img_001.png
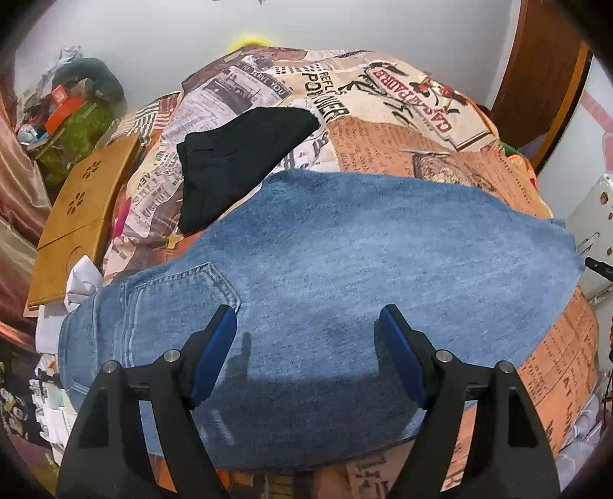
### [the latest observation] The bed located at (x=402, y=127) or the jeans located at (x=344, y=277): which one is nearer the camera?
the jeans

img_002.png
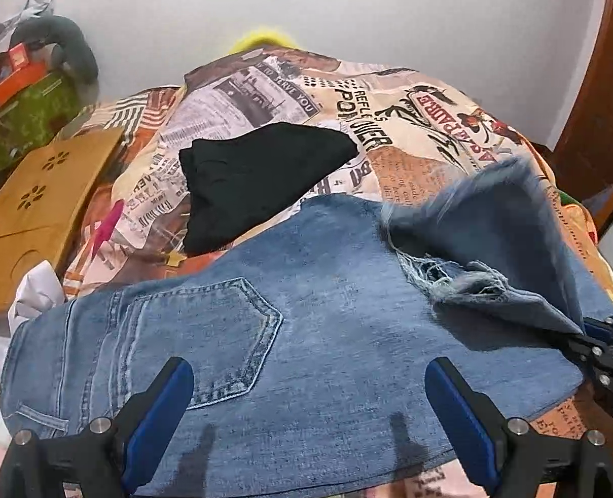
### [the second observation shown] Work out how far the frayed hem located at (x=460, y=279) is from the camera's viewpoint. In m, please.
0.194 m

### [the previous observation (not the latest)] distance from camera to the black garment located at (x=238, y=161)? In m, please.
0.346 m

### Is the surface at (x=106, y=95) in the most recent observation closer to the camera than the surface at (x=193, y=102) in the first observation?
no

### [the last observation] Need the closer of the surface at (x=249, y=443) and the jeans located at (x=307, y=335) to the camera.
the surface at (x=249, y=443)

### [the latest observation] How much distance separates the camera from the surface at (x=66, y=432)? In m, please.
0.148 m

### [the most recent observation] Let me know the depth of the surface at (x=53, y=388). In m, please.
0.171 m

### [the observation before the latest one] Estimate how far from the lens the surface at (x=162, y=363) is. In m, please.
0.066 m

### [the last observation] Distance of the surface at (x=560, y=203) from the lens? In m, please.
0.444 m

